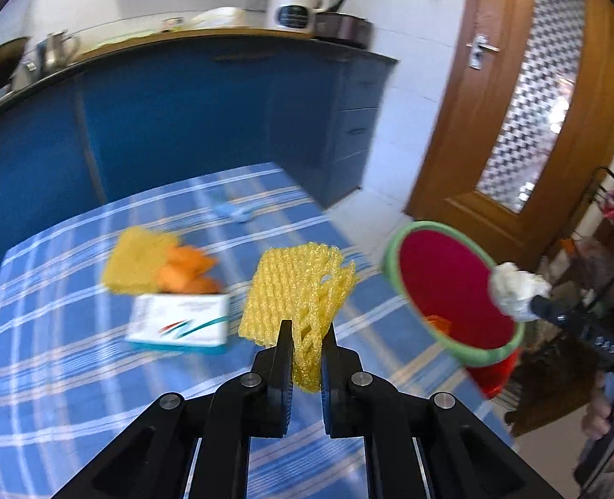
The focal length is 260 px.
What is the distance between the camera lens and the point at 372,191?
1480 mm

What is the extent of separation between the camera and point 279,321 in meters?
0.12

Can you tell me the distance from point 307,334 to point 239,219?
24.9 centimetres

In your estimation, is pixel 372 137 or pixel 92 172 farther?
pixel 372 137

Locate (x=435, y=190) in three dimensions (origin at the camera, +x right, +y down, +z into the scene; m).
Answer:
(0.637, -0.299, 1.181)

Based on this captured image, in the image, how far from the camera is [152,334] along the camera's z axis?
189 millimetres

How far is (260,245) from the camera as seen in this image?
0.31 metres

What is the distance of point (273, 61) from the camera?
22.04 inches

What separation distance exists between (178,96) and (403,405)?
0.59m

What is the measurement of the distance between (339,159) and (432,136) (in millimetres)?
467

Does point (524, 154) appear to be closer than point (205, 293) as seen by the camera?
No

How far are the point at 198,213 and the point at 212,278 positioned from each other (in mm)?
122

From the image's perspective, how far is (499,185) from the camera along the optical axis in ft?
3.18

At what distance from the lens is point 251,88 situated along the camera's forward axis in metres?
0.57

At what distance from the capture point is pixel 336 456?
0.499 feet

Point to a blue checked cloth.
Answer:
(79, 395)

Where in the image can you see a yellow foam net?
[297,284]

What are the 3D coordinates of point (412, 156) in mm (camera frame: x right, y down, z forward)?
(538, -479, 1221)

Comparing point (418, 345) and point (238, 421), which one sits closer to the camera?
point (238, 421)
